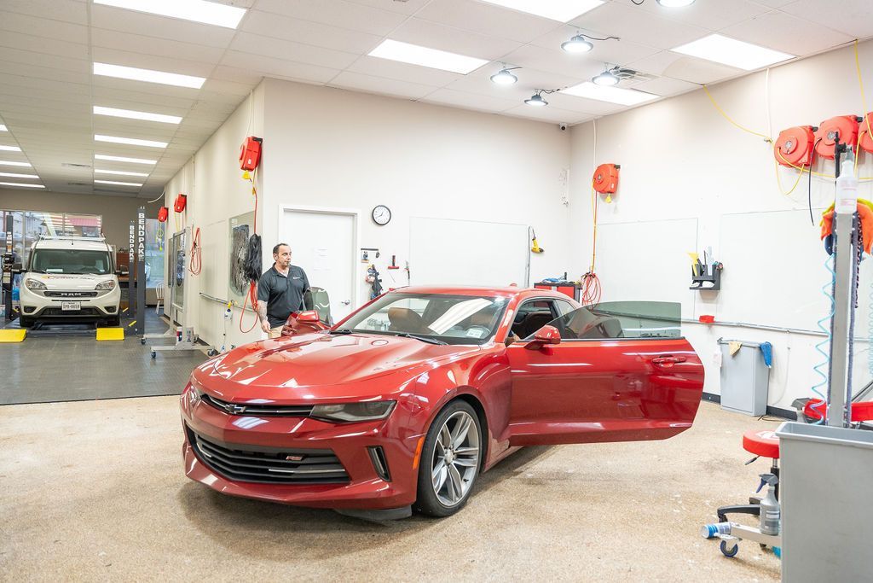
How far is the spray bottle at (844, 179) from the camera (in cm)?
262.3
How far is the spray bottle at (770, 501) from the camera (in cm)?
282.0
